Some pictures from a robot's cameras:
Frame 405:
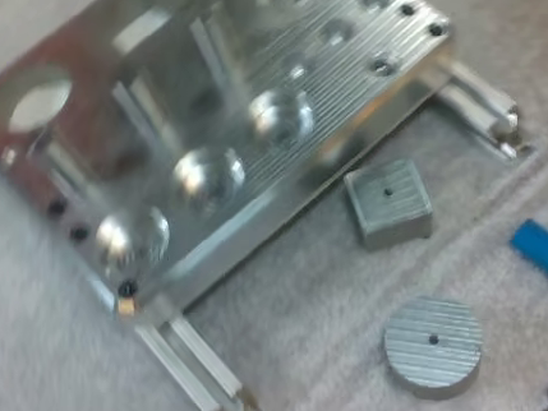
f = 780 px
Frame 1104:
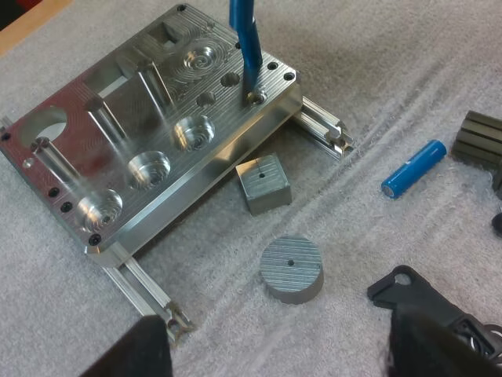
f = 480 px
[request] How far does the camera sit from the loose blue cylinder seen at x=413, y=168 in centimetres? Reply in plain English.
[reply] About 42.2 cm from the camera.
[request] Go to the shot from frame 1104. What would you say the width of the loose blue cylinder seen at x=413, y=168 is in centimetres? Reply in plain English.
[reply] Just about 1.8 cm.
